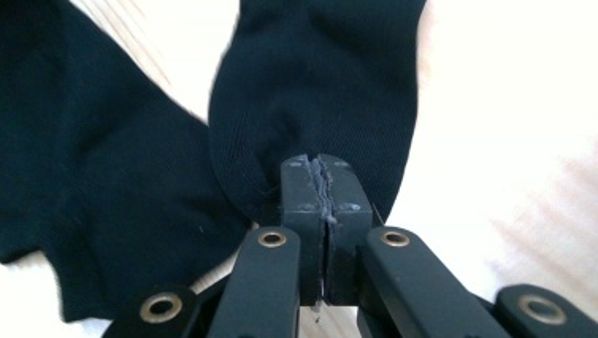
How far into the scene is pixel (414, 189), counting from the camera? 4.8 inches
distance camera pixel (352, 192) 3.3 inches
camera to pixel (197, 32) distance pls 6.6 inches
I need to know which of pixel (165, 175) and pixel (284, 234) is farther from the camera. pixel (165, 175)
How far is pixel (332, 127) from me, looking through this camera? 4.7 inches
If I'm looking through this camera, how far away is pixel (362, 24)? 5.9 inches
